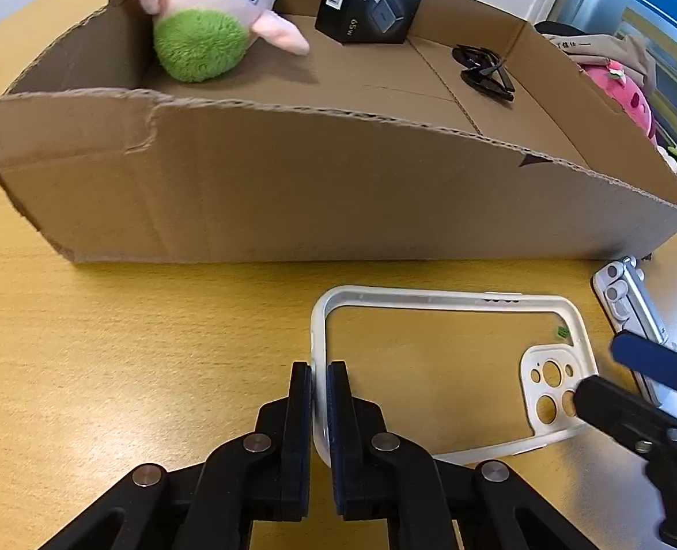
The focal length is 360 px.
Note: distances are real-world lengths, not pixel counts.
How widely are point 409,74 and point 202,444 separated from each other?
0.324 m

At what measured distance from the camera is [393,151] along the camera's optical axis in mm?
91

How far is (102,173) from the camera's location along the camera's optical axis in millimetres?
78

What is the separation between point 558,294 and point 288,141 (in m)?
0.183

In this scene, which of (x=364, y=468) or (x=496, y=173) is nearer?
(x=364, y=468)

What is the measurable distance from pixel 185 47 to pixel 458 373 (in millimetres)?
235

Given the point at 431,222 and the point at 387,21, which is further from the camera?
the point at 387,21

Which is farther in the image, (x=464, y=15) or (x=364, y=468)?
(x=464, y=15)

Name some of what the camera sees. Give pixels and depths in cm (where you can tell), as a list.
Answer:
- clear white-rimmed phone case (451, 372)
- pig plush (215, 4): 16.1 cm
- table (30, 344): 10.4 cm
- shallow cardboard box (318, 194): 10.5 cm
- grey phone stand (630, 298)
- pink plush (624, 96)

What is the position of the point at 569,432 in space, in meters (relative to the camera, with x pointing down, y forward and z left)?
(0.078, 0.137, -0.118)

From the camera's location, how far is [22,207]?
8.2cm

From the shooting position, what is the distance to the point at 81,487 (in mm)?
85

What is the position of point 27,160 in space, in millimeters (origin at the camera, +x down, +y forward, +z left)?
(-33, 66, 86)

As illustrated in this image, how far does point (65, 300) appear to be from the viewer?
118mm

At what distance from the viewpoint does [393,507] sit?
63 mm

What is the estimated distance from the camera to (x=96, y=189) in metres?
0.083

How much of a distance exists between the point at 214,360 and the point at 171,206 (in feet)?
0.193

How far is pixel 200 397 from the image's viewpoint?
0.114 metres
